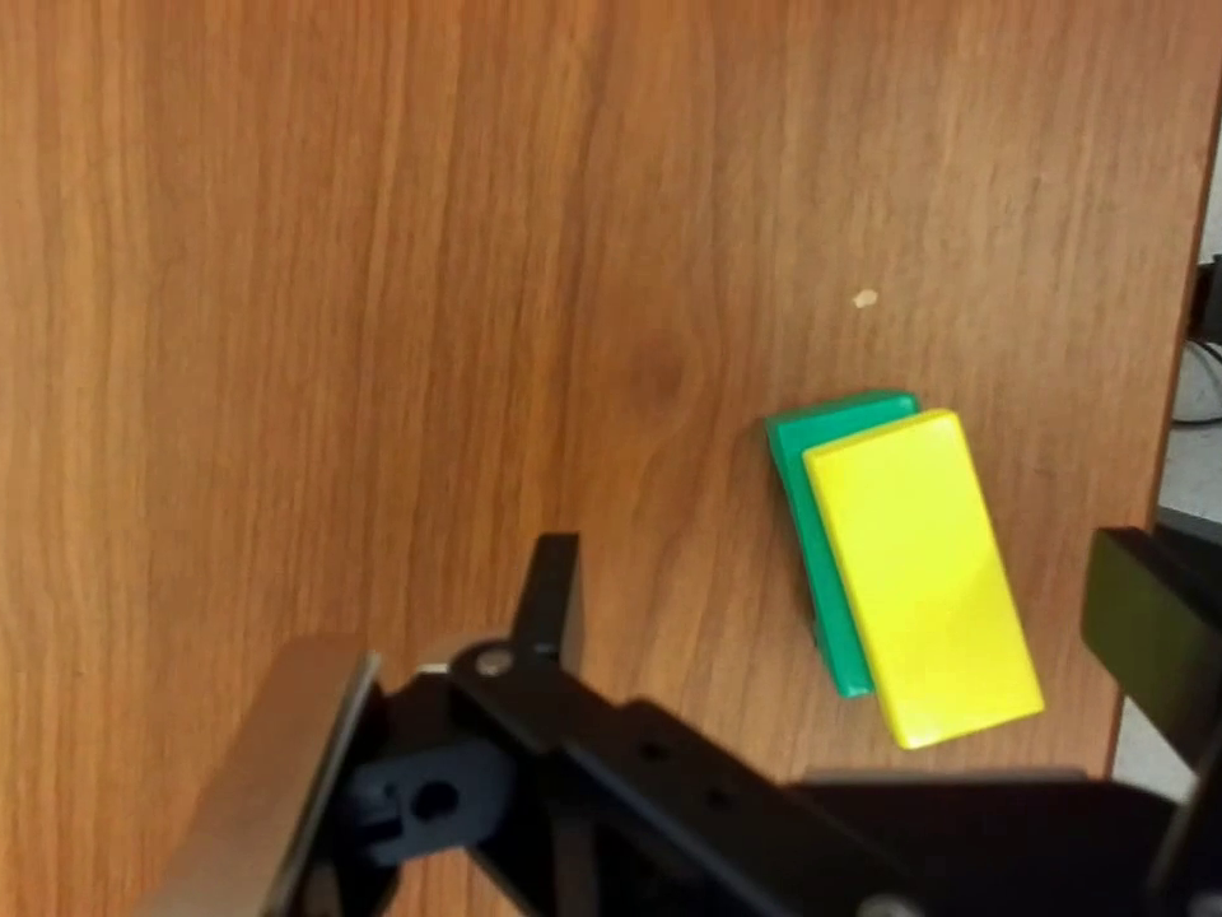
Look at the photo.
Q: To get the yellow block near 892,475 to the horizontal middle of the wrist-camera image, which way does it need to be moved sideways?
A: Left.
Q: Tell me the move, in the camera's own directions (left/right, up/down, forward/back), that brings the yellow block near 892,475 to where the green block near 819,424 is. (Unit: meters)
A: Left: 0.011 m, up: 0.010 m and forward: 0.020 m.
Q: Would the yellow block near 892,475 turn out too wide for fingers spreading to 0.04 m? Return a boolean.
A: False
